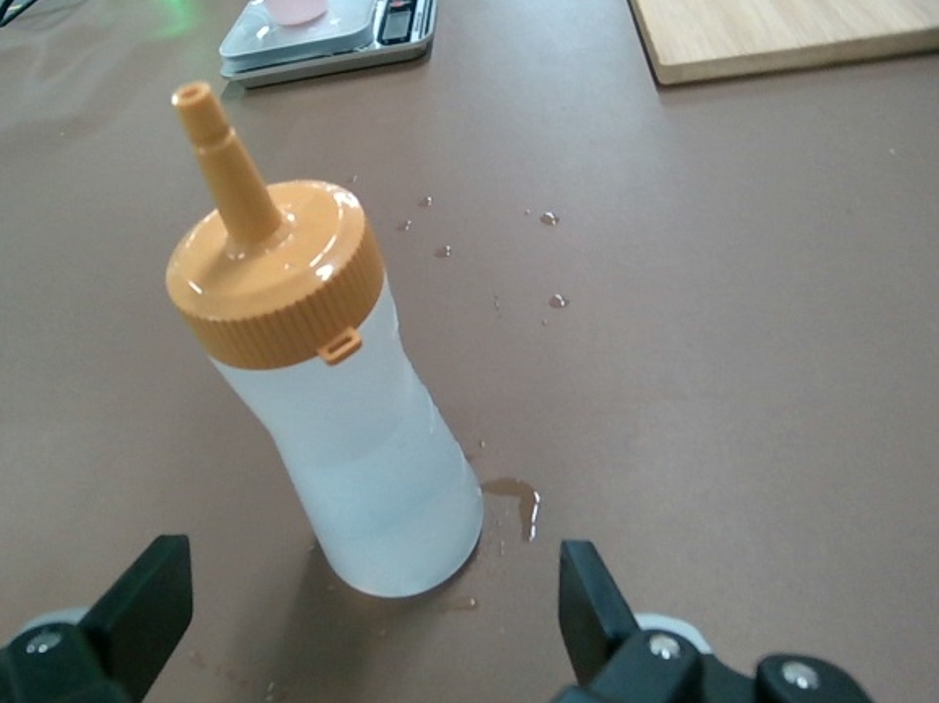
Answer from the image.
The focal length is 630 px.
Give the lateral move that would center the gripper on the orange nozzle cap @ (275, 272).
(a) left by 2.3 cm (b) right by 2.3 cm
a
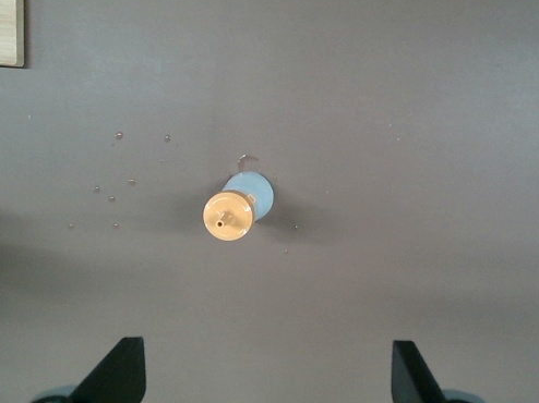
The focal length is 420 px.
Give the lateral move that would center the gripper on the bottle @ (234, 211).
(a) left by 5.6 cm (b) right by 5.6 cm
a
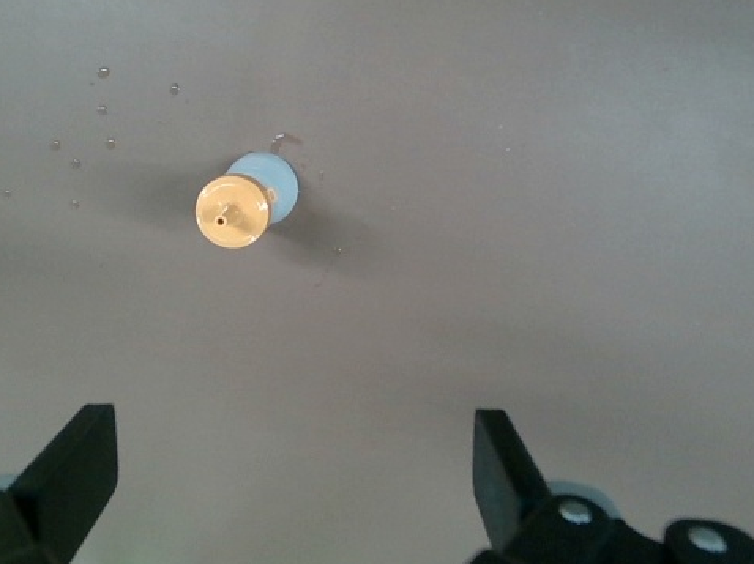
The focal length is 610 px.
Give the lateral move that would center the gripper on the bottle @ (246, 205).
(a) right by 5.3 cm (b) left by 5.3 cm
b
